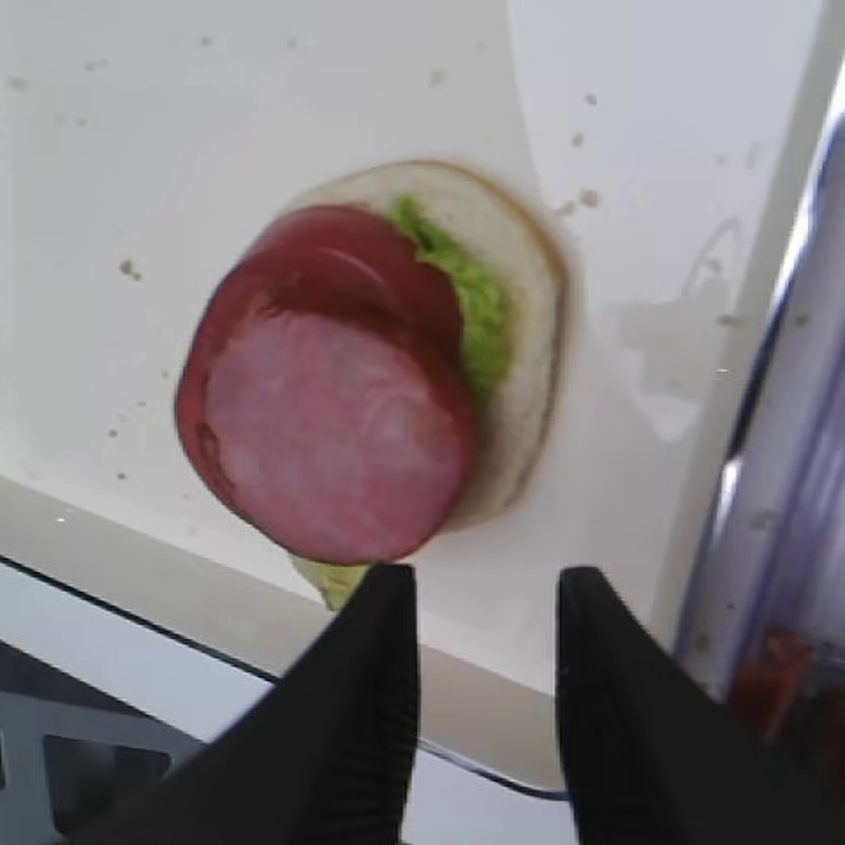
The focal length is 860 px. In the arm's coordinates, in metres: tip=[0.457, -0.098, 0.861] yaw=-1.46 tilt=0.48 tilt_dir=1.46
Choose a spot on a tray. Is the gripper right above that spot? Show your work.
Tray: pixel (129, 139)
Going straight down, the gripper lands at: (659, 448)
Error right in the image ≈ -0.149 m
Error up in the image ≈ 0.066 m
Image right, in the arm's axes = (cos(yaw), sin(yaw)) = (cos(-1.46), sin(-1.46)) = (0.111, -0.994)
Image up, in the arm's axes = (-sin(yaw), cos(yaw)) = (0.994, 0.111)
Move = error right * image right + error up * image up = -0.149 * (0.111, -0.994) + 0.066 * (0.994, 0.111) = (0.049, 0.155) m
New position = tip + move = (0.457, -0.098) + (0.049, 0.155) = (0.506, 0.057) m
Distance to move = sqrt(0.049^2 + 0.155^2) = 0.163 m
Lined up (within 0.02 m)? 0.163 >= 0.02, so no
